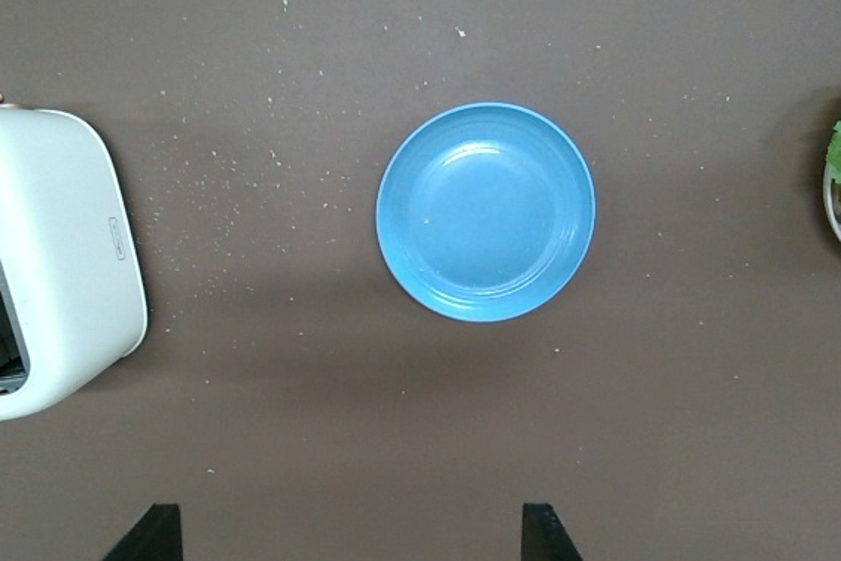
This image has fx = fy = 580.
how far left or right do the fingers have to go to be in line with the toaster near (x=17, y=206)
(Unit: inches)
About 9.4 inches left, I think.
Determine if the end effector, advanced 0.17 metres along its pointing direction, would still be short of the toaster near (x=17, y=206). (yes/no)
yes
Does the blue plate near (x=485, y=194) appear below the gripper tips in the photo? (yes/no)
No.
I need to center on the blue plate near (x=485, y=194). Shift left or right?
Should be right.
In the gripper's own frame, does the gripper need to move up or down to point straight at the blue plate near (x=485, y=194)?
It's up.
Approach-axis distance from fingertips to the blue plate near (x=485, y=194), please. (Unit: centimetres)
Approx. 38.0 centimetres.
